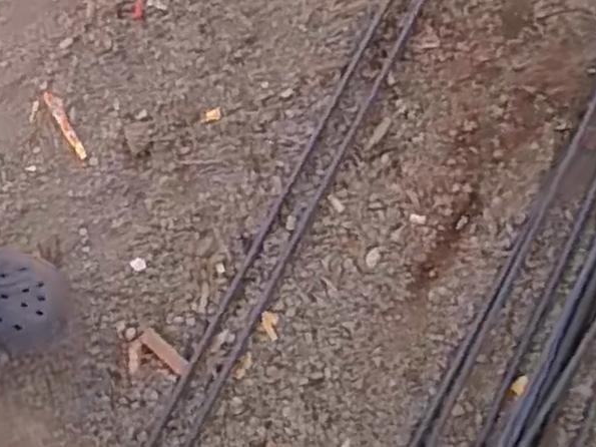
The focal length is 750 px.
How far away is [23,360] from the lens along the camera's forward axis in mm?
922

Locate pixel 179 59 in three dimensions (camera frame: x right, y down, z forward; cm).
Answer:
(-16.4, -22.7, 104.0)

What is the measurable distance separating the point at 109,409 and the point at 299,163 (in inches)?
15.32

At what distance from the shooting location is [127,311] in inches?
37.06

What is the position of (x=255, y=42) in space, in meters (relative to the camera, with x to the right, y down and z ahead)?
(-0.059, -0.252, 1.049)

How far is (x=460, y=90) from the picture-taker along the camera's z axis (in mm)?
1024

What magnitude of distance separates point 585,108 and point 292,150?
0.388 metres

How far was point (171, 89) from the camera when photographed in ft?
3.370

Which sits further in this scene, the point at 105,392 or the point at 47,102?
the point at 47,102

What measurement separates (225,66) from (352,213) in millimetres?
273

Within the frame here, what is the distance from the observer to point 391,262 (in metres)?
0.952

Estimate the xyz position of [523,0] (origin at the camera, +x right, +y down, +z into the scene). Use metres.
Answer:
(0.314, -0.310, 1.062)

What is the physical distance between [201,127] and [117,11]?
0.721 feet

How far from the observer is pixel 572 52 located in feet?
3.391

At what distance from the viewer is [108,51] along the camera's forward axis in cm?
104.4

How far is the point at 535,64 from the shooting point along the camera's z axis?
1.031 metres

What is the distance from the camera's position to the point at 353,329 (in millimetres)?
929

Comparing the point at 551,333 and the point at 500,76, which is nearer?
the point at 551,333

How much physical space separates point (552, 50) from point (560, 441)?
1.681 ft

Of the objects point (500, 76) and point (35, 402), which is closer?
point (35, 402)

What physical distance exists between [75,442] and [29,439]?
55 mm
